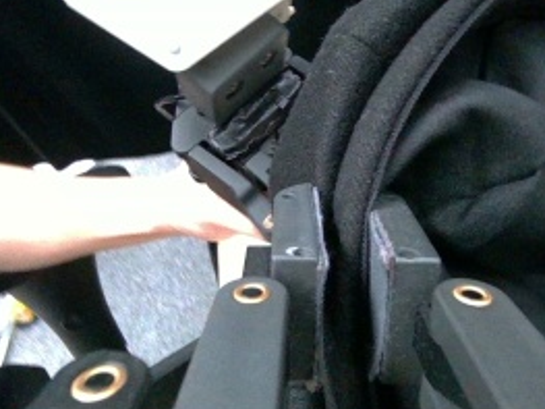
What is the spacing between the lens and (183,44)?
0.163 meters

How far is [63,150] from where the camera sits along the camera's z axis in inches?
52.17

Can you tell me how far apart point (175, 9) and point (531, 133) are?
0.129 metres

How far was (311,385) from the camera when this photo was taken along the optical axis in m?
0.089

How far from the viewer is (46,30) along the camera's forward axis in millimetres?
1108

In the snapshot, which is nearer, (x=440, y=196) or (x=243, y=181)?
(x=440, y=196)

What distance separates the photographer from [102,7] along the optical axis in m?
0.166

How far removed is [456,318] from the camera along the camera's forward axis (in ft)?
0.208

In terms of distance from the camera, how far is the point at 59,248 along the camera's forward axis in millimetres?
354

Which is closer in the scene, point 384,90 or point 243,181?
point 384,90

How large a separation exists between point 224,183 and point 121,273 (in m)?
1.053

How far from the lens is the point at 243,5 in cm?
16.9

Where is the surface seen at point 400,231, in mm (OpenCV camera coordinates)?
(24, 5, 84)

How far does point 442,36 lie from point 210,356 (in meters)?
0.078

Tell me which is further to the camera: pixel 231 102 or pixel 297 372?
pixel 231 102

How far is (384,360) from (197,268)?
1.044 meters

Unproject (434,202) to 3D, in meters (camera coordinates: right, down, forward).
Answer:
(0.041, -0.001, 0.114)

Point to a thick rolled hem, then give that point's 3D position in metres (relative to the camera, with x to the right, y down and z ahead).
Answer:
(345, 196), at (0.015, -0.002, 0.093)
